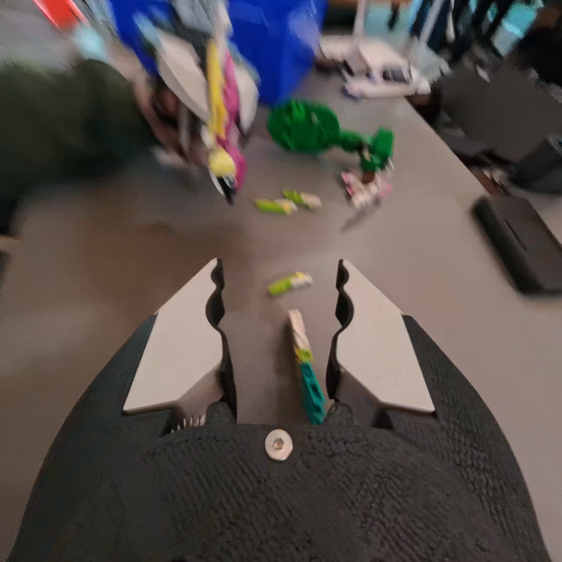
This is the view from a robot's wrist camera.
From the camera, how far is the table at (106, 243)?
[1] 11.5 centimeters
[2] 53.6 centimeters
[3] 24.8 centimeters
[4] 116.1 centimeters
3
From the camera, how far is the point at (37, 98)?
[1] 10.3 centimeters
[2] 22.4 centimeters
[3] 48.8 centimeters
2
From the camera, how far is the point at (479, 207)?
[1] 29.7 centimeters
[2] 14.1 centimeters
1
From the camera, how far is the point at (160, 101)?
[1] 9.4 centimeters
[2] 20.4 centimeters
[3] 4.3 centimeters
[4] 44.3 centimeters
2
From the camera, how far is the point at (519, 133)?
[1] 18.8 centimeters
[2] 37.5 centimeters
2
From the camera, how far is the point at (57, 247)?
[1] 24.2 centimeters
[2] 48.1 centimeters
1
